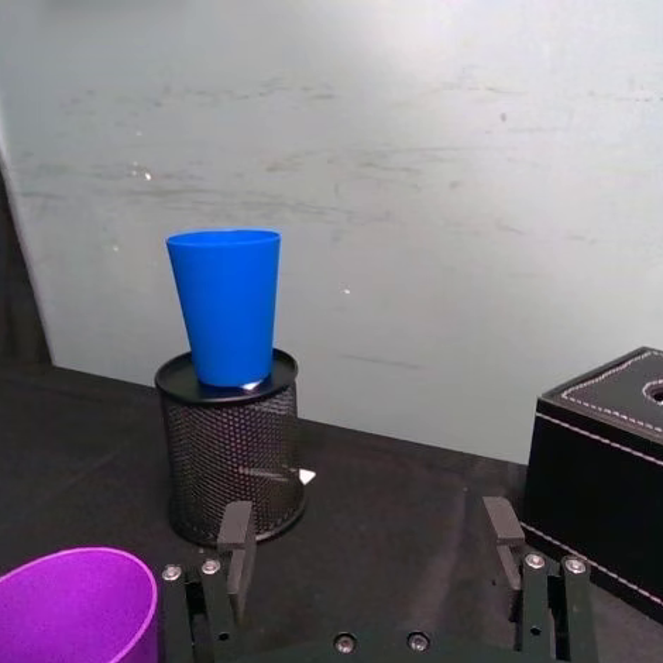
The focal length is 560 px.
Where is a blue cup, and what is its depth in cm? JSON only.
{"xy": [224, 268], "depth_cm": 28.4}
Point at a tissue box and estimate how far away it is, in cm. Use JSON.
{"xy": [648, 490], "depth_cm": 26.2}
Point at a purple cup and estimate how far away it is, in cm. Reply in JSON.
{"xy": [71, 614], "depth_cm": 20.8}
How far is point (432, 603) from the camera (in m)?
0.29
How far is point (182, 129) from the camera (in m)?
0.76
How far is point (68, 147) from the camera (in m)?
0.87
